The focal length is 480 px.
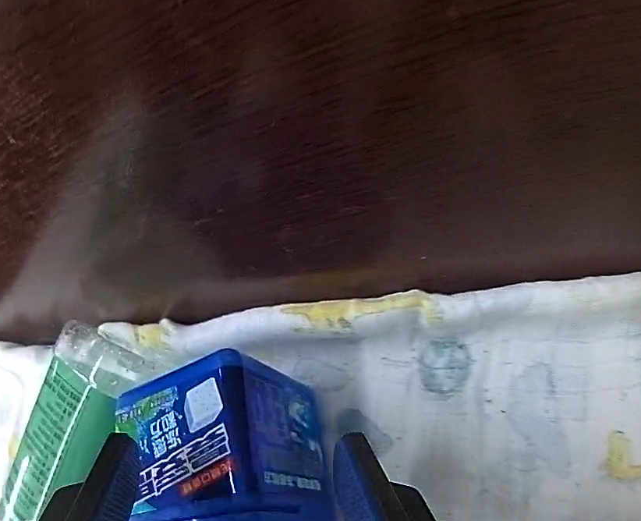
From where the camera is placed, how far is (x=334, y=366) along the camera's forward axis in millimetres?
159

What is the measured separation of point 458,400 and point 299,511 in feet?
0.190

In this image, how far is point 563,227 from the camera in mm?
111

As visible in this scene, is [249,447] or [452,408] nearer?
[249,447]

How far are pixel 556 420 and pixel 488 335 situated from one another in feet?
0.115

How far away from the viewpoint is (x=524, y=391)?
138 mm

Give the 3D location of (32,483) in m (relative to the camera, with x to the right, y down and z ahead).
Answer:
(-0.105, 0.082, 0.141)

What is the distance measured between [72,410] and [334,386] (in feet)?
0.311

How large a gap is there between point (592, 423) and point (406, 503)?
7.8 cm

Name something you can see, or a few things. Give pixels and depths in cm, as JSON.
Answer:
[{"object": "bottle", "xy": [54, 434], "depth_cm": 14.9}, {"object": "cloth", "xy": [590, 410], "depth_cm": 12.6}]

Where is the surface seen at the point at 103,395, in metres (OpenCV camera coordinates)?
(-0.077, 0.048, 0.154)

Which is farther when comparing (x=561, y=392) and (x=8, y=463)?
(x=8, y=463)

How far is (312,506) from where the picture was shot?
4.85 inches

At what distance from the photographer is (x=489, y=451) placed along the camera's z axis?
0.134 m

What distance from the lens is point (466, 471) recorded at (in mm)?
133

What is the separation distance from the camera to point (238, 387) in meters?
0.120

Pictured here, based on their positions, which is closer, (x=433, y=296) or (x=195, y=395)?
(x=195, y=395)

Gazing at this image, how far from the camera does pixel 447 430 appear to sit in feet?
0.447
